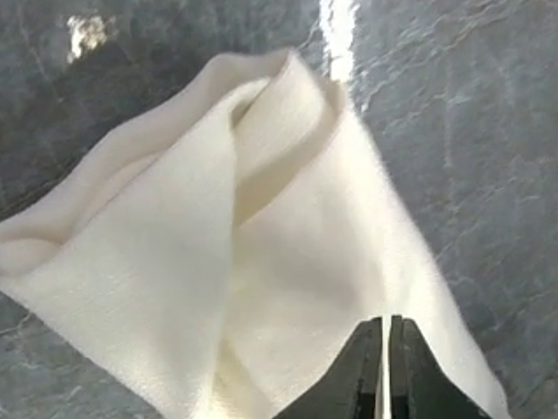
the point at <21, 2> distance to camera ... 14.6 centimeters
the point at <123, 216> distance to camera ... 14.6 centimeters
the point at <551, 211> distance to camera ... 25.3 centimeters
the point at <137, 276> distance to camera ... 14.8 centimeters
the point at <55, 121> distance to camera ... 15.5 centimeters
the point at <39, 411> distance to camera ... 17.3 centimeters
